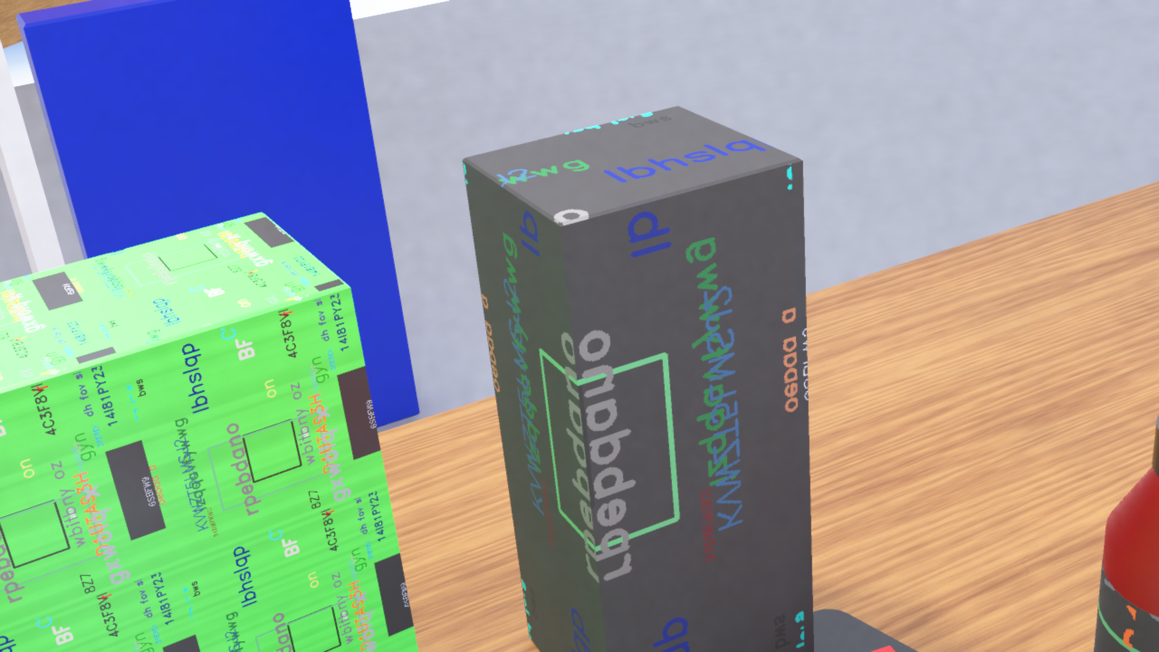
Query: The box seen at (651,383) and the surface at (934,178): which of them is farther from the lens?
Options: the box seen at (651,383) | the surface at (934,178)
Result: the surface at (934,178)
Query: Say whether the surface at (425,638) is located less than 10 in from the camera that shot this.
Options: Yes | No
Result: No
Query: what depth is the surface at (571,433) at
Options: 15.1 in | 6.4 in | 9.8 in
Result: 15.1 in
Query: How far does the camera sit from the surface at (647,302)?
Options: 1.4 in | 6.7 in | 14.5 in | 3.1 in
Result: 14.5 in
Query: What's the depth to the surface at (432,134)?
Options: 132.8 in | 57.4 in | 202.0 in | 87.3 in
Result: 132.8 in
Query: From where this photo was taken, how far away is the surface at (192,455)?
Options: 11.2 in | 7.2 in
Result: 11.2 in
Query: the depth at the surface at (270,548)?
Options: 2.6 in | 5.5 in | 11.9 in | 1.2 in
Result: 11.9 in
